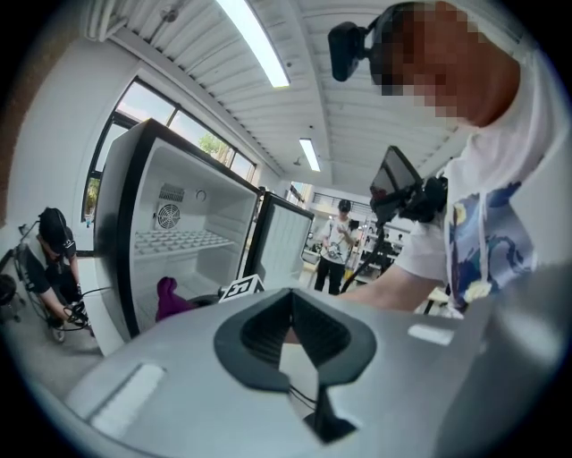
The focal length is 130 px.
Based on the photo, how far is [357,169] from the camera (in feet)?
9.296

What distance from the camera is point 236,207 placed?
1.489 ft

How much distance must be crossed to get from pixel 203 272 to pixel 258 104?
241.8cm

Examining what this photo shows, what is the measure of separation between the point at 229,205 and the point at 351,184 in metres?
3.858

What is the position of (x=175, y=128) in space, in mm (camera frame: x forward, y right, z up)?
(1587, -1889, 1606)

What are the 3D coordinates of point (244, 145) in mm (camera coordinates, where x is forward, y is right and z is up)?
(2826, -1012, 1835)

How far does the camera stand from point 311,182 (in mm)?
3906

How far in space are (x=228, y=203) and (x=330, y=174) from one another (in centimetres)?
344.1

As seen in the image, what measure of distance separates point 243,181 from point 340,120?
2.100 m

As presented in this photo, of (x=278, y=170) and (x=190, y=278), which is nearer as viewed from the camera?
(x=190, y=278)

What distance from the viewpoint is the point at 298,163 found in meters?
2.851

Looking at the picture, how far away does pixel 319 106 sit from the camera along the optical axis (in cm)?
131.0

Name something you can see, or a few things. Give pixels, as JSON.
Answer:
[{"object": "cloth", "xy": [166, 296]}, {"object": "fridge", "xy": [121, 224]}]

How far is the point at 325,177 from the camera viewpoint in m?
3.754

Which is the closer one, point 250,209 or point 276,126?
point 250,209

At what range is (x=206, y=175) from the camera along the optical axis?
0.942 feet

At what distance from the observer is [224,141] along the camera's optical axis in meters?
2.603

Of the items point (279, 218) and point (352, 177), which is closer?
point (279, 218)
